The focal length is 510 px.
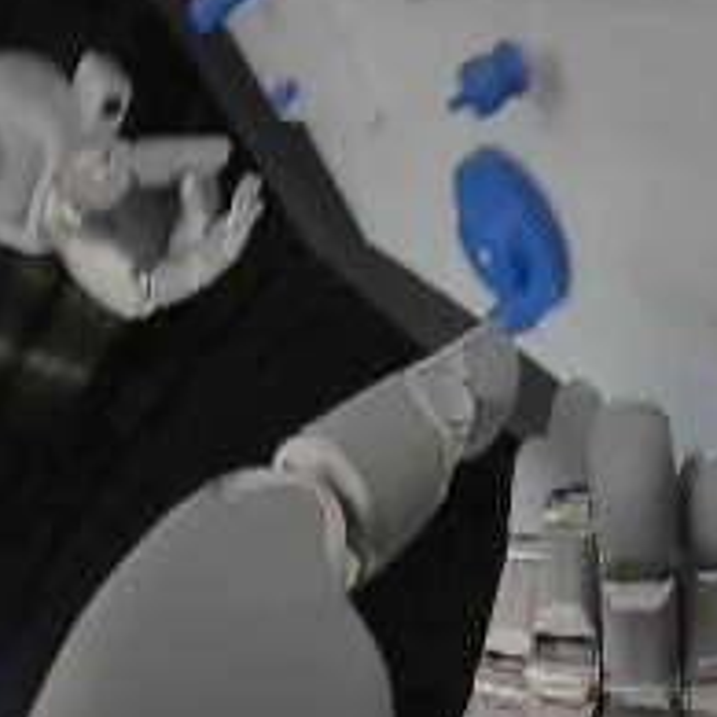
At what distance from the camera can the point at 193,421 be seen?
1.217 m

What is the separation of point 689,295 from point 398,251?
27.1 centimetres

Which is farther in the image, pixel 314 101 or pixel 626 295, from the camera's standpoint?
pixel 314 101

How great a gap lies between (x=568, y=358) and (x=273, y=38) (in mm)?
225

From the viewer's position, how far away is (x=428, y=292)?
0.415 meters

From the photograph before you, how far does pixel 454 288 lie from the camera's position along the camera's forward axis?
0.326m

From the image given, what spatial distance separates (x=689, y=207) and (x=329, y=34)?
0.609ft

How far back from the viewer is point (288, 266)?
4.403ft

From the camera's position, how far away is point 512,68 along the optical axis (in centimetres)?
13.2

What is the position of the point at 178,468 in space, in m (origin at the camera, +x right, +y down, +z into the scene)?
(-0.433, 0.191, 1.150)

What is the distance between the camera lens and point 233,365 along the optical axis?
124.6cm

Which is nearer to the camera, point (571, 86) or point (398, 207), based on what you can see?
point (571, 86)

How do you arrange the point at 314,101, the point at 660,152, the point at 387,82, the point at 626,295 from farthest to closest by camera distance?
the point at 314,101 → the point at 387,82 → the point at 626,295 → the point at 660,152

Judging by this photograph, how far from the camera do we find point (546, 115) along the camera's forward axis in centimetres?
15.0

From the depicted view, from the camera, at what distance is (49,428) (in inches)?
50.33

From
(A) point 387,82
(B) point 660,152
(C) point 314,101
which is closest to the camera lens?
(B) point 660,152

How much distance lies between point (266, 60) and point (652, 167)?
273 millimetres

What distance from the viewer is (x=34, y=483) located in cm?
131.2

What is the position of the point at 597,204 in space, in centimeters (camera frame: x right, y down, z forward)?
(7.4, -4.4, 15.1)

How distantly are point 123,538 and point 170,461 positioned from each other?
19.5 centimetres

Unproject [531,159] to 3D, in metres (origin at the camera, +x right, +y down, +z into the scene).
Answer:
(0.059, -0.059, 0.172)

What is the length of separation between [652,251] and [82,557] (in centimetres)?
142.4

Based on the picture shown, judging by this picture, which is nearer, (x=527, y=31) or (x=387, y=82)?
(x=527, y=31)
